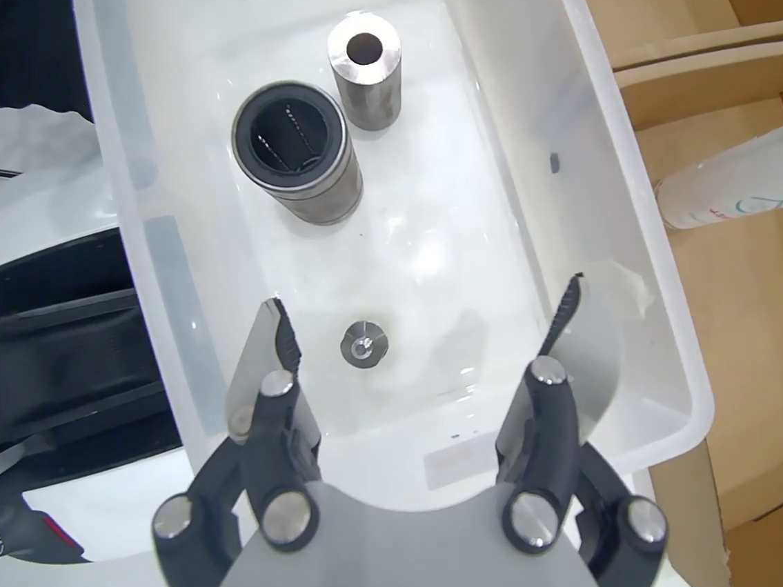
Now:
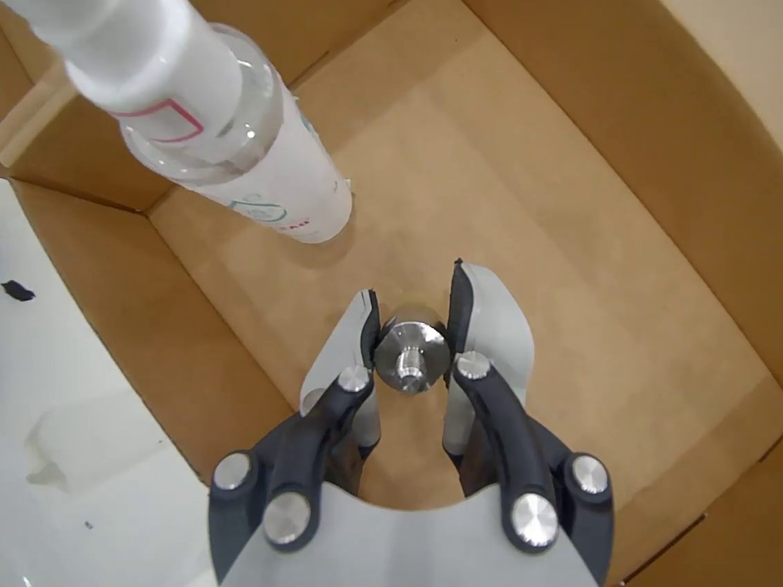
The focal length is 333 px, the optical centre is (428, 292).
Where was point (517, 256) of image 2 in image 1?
[773, 291]
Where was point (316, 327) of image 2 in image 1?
hidden
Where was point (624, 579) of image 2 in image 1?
[752, 521]
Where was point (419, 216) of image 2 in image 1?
[732, 241]
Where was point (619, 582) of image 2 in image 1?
[749, 523]
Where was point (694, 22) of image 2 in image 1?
out of view
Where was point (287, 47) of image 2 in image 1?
[717, 98]
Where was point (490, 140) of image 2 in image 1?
[782, 213]
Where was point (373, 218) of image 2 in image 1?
[707, 229]
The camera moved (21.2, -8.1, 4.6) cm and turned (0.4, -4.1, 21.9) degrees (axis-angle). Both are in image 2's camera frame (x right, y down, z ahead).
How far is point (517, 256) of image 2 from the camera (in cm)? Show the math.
Match in image 1: (773, 291)
Lens distortion: too large to triangulate
Depth by eye ≈ 16.5 cm
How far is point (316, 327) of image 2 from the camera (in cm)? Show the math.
Match in image 1: hidden, so can't triangulate
Depth by eye ≈ 16.6 cm
